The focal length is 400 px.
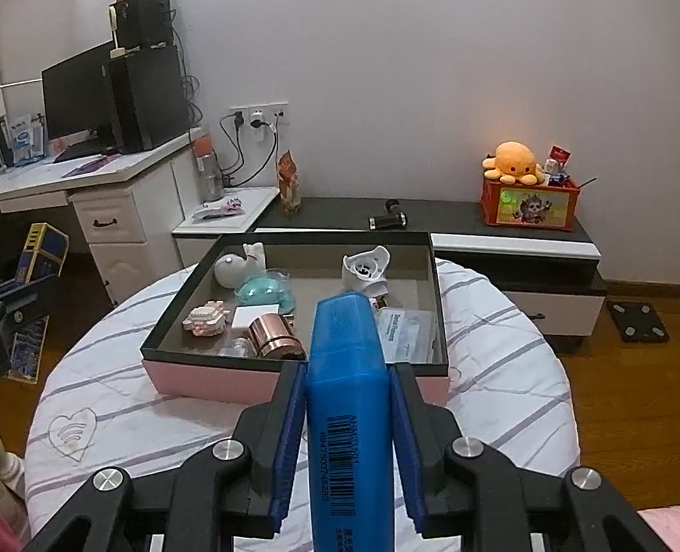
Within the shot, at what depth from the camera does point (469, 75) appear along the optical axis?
1.240 meters

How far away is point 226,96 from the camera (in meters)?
1.437

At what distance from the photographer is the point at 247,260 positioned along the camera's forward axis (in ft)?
1.611

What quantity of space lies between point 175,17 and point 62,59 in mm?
755

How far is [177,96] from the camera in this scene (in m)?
1.346

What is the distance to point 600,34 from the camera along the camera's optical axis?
102.3cm

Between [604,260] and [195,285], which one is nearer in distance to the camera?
[195,285]

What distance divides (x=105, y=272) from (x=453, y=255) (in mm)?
1245

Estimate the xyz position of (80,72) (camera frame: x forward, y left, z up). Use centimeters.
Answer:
(128.9, 111.4, 87.0)

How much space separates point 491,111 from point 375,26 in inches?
20.32

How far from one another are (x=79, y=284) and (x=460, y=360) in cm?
223.7

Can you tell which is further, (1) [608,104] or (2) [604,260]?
(2) [604,260]

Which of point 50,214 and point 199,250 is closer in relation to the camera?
point 199,250

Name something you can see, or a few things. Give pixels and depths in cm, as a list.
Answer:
- brick toy [206, 321]: 41.8 cm
- low dark cabinet [514, 246]: 117.2 cm
- copper cylinder [274, 337]: 36.0 cm
- flat blue plastic case [349, 454]: 9.9 cm

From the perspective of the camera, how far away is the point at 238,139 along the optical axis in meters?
1.524

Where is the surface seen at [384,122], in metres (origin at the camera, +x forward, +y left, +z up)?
(1.396, -0.162, 0.567)

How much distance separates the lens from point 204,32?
1.297 m

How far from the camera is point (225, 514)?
0.065m
